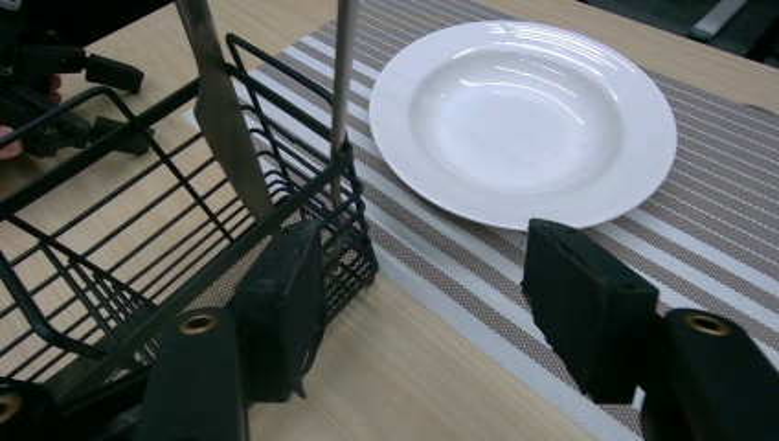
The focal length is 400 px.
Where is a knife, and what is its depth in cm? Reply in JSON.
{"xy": [217, 107], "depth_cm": 17.1}
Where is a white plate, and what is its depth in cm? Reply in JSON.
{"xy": [522, 125], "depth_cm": 30.7}
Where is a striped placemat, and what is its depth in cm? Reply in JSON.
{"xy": [697, 239], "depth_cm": 25.8}
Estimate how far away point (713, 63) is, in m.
0.35
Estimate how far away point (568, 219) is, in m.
0.23
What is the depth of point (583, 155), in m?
0.29
